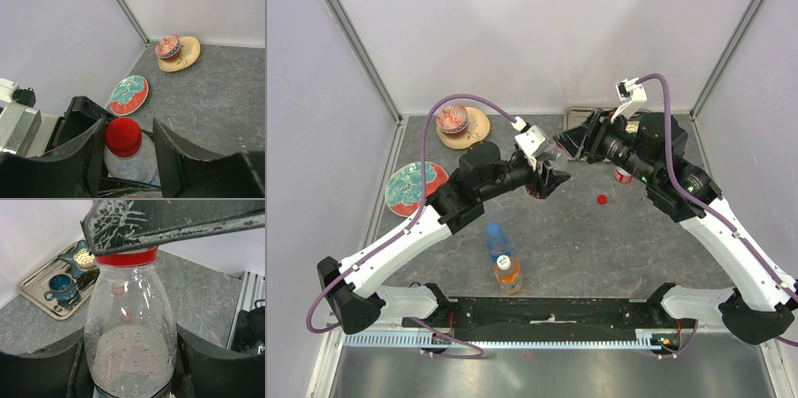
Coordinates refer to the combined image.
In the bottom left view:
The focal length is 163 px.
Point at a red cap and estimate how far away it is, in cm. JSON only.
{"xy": [126, 257], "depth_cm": 7.2}
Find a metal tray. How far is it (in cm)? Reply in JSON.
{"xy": [37, 289], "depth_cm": 59.7}
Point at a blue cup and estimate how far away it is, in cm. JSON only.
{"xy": [60, 284], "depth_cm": 56.8}
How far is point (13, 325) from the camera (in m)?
0.52
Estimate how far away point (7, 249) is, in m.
0.52
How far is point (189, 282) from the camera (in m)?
0.63
